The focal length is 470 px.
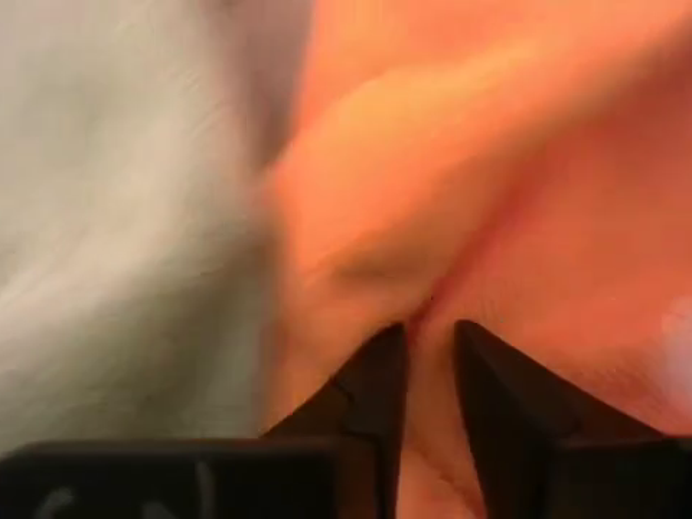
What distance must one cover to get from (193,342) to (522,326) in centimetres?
7.4

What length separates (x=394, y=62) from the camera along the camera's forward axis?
119 mm

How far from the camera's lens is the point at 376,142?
11.0cm

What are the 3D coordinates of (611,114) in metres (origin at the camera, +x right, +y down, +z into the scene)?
(0.063, -0.034, 0.105)

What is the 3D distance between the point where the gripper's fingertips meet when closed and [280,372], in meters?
0.036

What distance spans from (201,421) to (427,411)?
0.166 ft

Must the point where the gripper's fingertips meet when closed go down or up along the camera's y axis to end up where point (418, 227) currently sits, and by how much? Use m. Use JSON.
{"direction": "up", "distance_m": 0.027}

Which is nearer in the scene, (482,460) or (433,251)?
(482,460)

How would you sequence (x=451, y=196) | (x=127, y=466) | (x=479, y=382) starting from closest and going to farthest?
(x=127, y=466) → (x=479, y=382) → (x=451, y=196)

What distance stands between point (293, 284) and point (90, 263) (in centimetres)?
4.4

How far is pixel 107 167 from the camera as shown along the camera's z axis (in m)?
0.114

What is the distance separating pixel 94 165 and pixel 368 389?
87 mm

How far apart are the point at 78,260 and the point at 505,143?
3.89 inches

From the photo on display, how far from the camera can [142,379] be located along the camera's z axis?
0.342 ft

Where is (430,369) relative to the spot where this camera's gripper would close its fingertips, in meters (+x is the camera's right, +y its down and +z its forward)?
(-0.001, 0.005, -0.003)

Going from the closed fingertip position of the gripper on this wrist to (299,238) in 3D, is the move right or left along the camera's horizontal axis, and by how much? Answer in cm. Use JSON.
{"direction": "left", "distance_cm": 3.1}

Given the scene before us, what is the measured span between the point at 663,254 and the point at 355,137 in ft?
0.253

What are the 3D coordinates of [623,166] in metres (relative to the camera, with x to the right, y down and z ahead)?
(0.066, -0.022, 0.106)

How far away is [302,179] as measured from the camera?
11.4cm

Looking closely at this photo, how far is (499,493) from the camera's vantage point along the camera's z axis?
2.94 inches

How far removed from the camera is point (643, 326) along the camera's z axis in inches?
3.89

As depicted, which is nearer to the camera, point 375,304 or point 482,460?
point 482,460

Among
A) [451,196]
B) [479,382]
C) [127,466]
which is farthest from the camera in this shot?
[451,196]

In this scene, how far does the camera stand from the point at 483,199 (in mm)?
107

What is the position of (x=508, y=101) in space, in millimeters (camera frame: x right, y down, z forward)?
(38, -37, 105)

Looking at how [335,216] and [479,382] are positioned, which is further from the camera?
[335,216]

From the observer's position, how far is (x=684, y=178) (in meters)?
0.102
